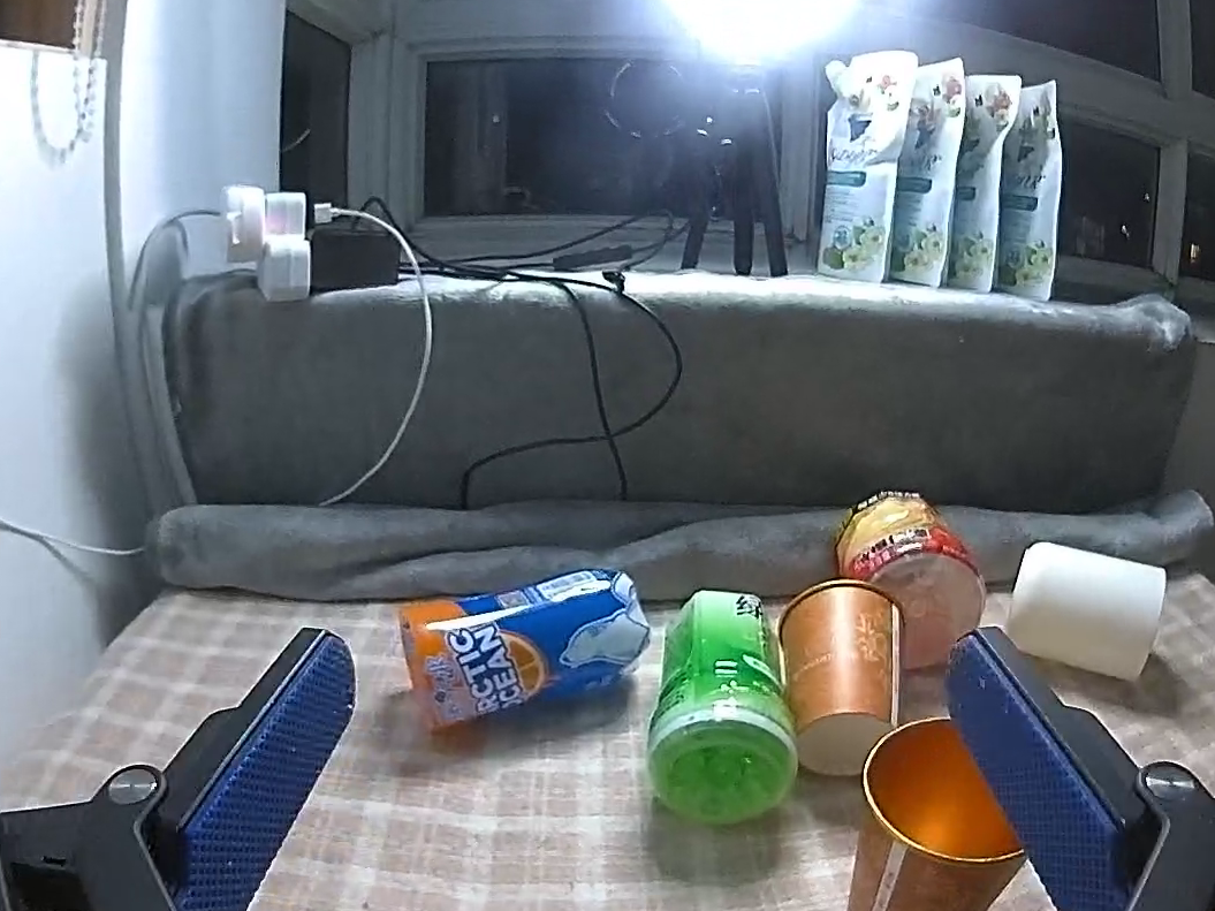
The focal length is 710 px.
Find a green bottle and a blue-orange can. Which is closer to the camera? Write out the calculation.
Green bottle: at (723, 706), depth ≈ 27.4 cm
Blue-orange can: at (522, 660), depth ≈ 32.9 cm
Comparison: 27.4 < 32.9
Closer to the camera: green bottle
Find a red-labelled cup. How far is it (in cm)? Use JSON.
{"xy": [908, 574], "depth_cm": 36.8}
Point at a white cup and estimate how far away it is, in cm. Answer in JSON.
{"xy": [1086, 620], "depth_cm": 34.9}
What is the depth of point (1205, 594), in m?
0.43
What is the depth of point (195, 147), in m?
0.51
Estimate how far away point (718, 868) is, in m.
0.26
